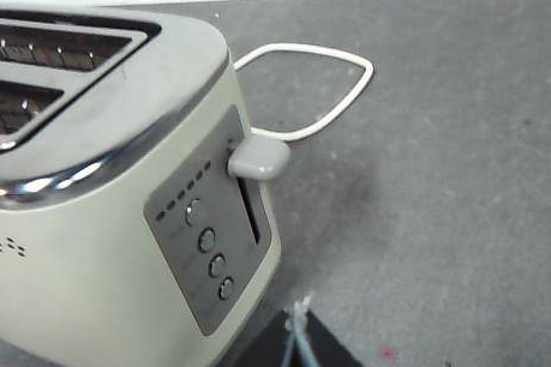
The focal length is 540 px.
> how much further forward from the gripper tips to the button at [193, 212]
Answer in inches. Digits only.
5.3
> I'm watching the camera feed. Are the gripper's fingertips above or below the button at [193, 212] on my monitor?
below
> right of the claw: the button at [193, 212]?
nope
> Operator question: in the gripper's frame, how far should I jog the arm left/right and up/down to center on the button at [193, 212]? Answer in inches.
left by 2.1 and down by 0.9
